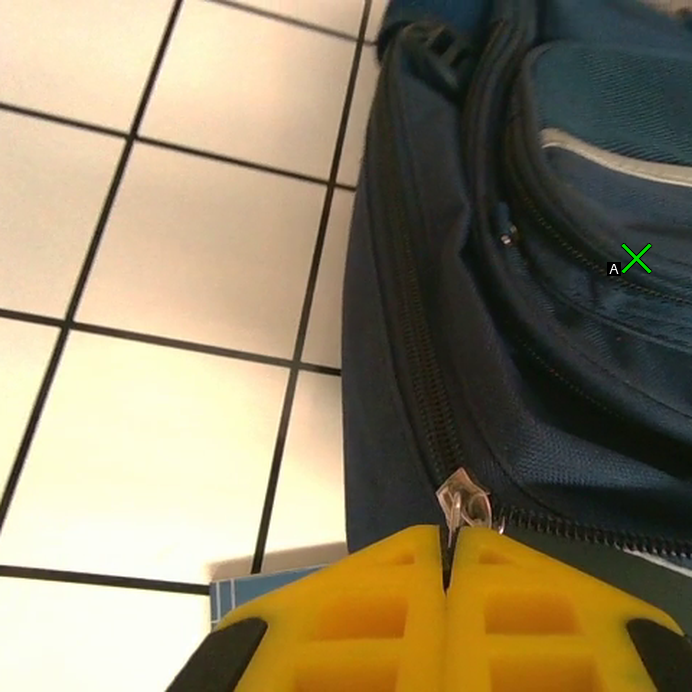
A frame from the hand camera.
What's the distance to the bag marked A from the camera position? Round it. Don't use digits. eighteen centimetres
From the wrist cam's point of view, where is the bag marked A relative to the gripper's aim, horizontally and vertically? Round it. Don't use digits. right six centimetres / up two centimetres
